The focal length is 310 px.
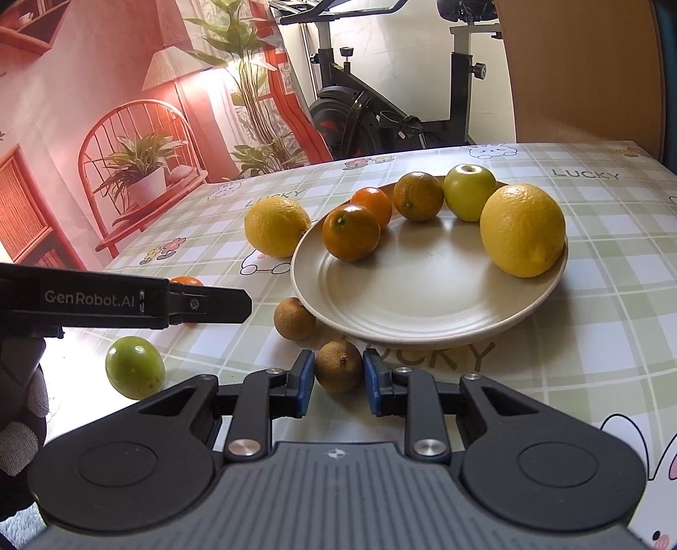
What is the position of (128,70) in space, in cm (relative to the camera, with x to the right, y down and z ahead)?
(-62.0, -62.7, 64.3)

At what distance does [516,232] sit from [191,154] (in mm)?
1033

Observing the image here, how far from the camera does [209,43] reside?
31.36 inches

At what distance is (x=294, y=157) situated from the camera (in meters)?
1.185

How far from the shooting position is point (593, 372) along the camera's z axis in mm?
115

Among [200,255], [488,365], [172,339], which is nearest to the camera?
[488,365]

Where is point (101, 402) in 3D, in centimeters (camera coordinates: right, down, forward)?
(-19.7, 10.4, 19.9)

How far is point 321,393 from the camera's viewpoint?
0.525ft

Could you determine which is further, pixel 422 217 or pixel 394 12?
pixel 394 12

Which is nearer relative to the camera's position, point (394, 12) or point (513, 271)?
point (513, 271)

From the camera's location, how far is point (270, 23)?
90.0cm

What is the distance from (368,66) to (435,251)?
1.390 meters

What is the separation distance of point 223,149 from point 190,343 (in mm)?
977

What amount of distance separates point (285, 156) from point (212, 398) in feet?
3.965

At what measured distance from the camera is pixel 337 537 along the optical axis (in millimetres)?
35

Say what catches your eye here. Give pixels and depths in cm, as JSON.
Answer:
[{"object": "checked tablecloth", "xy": [593, 296], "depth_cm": 14.8}]

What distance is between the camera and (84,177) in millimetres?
666

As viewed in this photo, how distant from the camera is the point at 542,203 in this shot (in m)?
0.148
